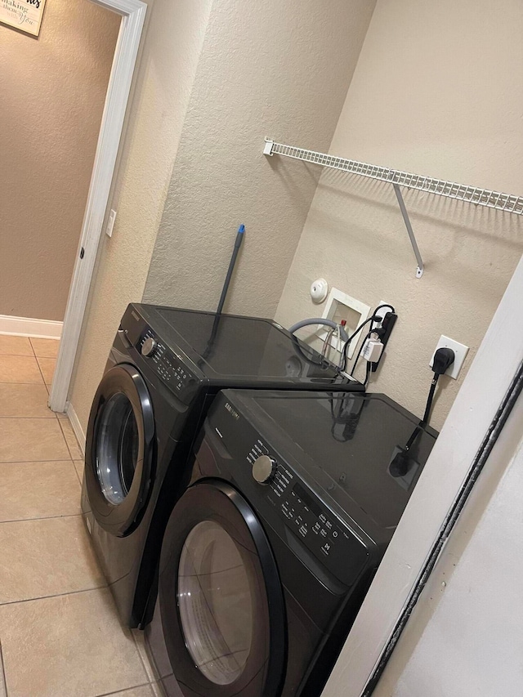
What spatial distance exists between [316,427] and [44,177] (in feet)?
8.38

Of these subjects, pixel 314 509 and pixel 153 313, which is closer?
pixel 314 509

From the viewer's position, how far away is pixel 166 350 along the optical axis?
1427mm

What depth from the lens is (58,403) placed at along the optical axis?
2520 millimetres

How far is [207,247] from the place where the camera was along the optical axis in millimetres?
1900

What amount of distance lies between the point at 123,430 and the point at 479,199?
1245 mm

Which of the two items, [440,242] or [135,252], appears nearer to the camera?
[440,242]

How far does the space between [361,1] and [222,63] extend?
1.85ft

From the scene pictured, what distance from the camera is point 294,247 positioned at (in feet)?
6.75

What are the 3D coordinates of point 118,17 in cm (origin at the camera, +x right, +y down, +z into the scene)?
(-79, -184, 280)

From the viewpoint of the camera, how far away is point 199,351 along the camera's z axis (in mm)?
1479

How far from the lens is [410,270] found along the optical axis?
4.99ft

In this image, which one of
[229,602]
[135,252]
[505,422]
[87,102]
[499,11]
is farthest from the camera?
[87,102]

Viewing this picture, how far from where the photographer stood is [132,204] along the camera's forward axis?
200cm

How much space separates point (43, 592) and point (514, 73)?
6.54ft

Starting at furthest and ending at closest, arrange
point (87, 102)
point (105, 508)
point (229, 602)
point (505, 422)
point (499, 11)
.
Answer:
point (87, 102) > point (105, 508) > point (499, 11) > point (229, 602) > point (505, 422)

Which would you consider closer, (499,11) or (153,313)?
(499,11)

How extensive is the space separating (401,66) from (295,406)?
1162mm

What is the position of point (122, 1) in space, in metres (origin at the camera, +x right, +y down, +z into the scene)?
(-0.53, -1.33, 1.92)

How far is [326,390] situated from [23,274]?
2397 millimetres

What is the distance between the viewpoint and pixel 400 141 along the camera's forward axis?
1.60m

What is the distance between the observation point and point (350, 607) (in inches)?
32.5

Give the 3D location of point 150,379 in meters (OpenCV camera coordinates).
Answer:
(-0.32, 0.09, 1.45)
